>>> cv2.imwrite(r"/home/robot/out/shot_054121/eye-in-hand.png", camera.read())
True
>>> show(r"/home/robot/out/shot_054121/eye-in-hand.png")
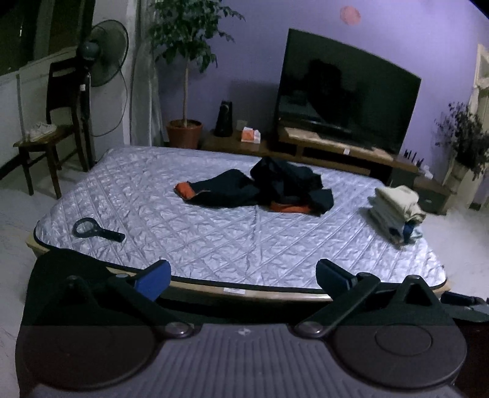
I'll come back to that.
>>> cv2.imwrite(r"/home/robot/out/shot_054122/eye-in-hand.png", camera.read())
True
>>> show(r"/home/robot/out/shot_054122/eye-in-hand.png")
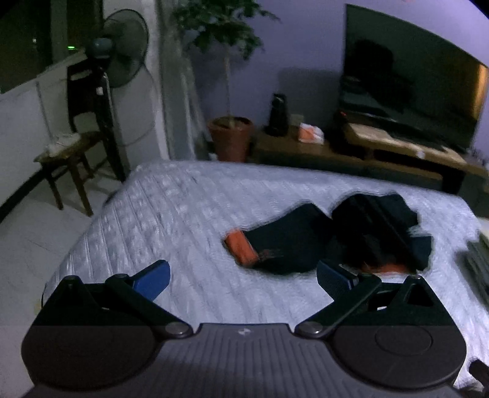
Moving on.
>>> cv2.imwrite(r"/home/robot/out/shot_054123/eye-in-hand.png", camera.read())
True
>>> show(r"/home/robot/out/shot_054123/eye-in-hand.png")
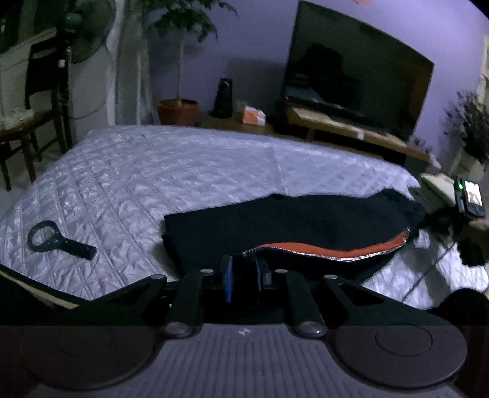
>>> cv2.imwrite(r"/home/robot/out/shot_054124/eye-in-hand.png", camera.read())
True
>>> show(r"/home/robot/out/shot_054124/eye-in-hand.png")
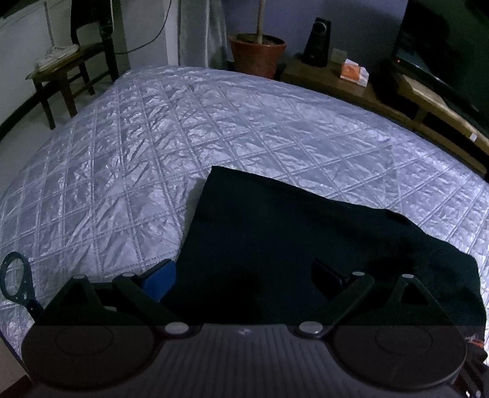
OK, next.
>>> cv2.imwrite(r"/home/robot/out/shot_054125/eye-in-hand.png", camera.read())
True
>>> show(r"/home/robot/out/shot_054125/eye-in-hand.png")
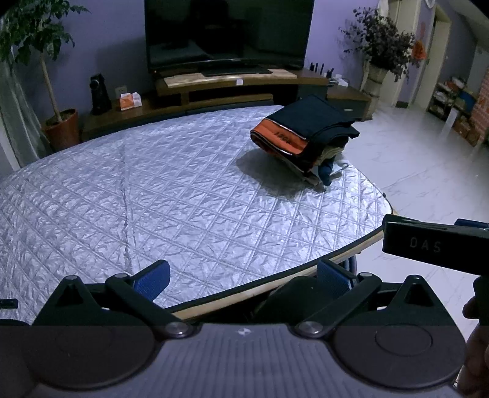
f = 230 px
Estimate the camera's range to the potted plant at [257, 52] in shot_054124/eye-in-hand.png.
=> 2.5 ft.
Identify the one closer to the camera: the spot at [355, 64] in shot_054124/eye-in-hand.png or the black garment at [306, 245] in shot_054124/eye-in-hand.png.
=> The black garment at [306, 245] in shot_054124/eye-in-hand.png.
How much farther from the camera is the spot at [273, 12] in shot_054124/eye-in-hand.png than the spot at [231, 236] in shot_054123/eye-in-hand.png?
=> 1.6 ft.
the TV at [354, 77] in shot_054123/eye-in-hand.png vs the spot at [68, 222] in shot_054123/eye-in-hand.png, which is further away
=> The TV at [354, 77] in shot_054123/eye-in-hand.png.
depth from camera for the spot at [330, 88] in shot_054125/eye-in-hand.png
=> 5.5 ft.
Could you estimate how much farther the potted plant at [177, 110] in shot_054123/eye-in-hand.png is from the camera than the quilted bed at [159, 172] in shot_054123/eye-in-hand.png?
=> 2.0 ft.
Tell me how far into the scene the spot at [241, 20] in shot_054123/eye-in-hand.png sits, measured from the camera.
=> 3.6 ft.
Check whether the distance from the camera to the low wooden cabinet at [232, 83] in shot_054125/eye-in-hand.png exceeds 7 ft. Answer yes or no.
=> No.
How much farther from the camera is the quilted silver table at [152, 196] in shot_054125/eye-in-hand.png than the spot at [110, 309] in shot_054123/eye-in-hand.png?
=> 1.5 ft.
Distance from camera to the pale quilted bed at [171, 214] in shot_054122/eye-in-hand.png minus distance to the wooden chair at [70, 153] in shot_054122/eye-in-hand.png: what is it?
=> -1.3 ft.
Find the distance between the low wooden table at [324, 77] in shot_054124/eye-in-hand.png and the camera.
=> 2.8 ft.
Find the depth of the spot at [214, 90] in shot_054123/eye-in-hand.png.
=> 4.6 ft.
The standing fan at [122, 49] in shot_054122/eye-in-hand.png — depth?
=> 2.6 ft.
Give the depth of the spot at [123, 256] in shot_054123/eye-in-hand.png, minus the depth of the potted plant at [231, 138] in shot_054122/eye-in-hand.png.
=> -2.7 ft.
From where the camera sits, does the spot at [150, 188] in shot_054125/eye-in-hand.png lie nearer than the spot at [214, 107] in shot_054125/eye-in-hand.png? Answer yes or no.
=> Yes.
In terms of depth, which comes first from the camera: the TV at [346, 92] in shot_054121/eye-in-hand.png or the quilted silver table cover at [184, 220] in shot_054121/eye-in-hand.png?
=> The quilted silver table cover.
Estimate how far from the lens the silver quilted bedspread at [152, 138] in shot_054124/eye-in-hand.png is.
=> 1.1 ft.
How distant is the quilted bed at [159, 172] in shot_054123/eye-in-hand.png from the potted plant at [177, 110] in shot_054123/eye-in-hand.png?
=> 2.5 ft.
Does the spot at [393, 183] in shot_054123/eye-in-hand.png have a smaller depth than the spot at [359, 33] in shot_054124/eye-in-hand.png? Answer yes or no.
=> Yes.
